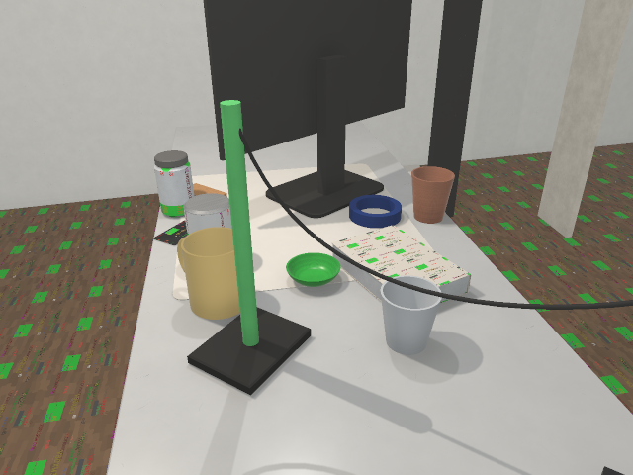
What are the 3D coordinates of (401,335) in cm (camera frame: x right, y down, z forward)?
(10.5, 12.2, 63.8)

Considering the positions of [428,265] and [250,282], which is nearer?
[250,282]

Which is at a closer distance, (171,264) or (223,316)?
(223,316)

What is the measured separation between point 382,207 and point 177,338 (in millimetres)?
508

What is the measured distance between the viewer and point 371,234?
870mm

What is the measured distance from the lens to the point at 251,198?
108.3 cm

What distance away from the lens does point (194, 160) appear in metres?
1.290

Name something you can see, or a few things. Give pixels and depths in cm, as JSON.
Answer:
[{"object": "monitor", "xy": [309, 81], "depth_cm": 96.2}, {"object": "bowl", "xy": [313, 269], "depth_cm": 82.6}, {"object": "card", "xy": [173, 234], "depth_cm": 94.3}, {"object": "jar", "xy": [173, 181], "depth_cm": 96.5}]

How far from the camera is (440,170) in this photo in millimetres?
987

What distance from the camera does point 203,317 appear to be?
723 mm

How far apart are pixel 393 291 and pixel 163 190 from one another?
1.706 ft

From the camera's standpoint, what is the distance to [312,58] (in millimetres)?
948

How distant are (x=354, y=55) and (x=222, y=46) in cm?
31.5

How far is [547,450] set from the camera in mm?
527

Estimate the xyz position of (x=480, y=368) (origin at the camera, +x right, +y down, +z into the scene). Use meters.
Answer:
(0.202, 0.162, 0.633)

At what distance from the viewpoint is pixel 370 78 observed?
1.078 metres

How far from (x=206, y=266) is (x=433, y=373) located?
32.0 cm

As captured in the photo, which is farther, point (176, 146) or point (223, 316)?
point (176, 146)
